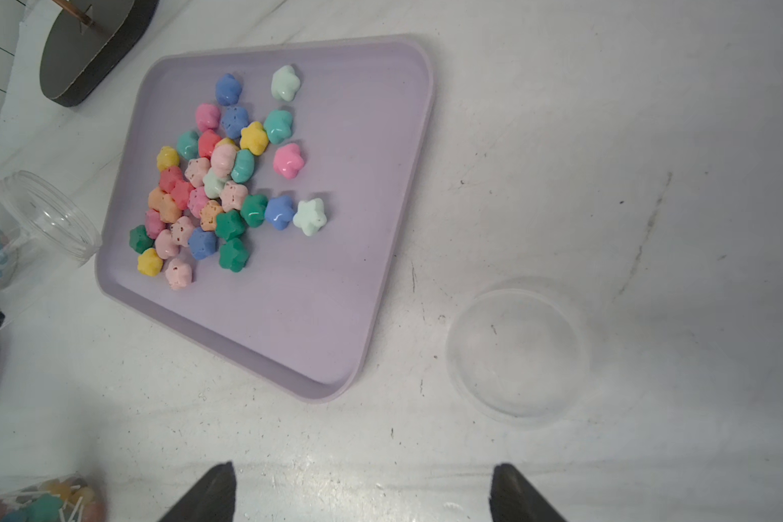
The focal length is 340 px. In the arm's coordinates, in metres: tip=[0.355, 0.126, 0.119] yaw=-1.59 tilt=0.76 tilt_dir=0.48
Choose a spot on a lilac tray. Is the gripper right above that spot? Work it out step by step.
Lilac tray: at (286, 317)
Going straight down, the gripper lands at: (442, 421)
Error right in the image ≈ -0.108 m
Error up in the image ≈ 0.058 m
Image right, in the arm's axes = (cos(yaw), sin(yaw)) = (cos(-1.59), sin(-1.59)) = (-0.019, -1.000)
Image up, in the arm's axes = (-sin(yaw), cos(yaw)) = (1.000, -0.019)
Move = error right × image right + error up × image up = -0.108 × (-0.019, -1.000) + 0.058 × (1.000, -0.019) = (0.060, 0.107) m
New position = tip + move = (0.355, 0.126) + (0.060, 0.107) = (0.415, 0.233) m
Length of the move = √(0.060² + 0.107²) = 0.123 m
Lined up (within 0.02 m)? 0.123 ≥ 0.02, so no
